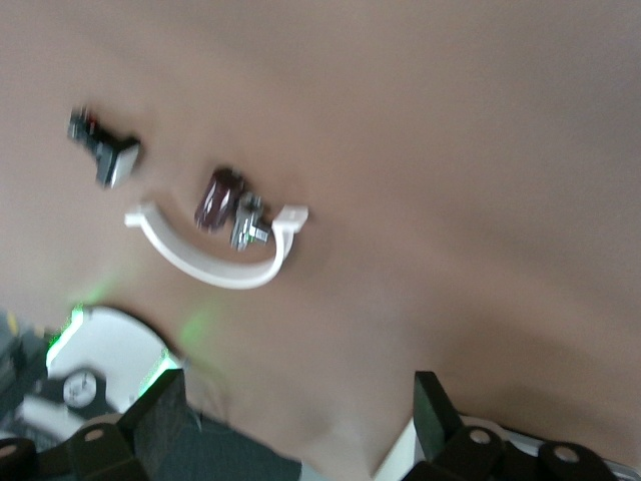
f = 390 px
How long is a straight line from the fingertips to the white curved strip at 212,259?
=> 29.7 centimetres
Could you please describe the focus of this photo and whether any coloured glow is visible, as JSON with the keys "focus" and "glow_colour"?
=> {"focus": "somewhat blurry", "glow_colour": "green"}
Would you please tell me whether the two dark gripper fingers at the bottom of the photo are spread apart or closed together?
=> The two gripper fingers are spread apart.
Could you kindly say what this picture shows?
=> A blurry view past two dark gripper fingers shows a curved white piece, a dark brown cylinder and a few other small objects on a plain pinkish-beige surface, with a green-lit white device nearby.
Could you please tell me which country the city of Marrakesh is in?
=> Marrakesh is in Morocco.
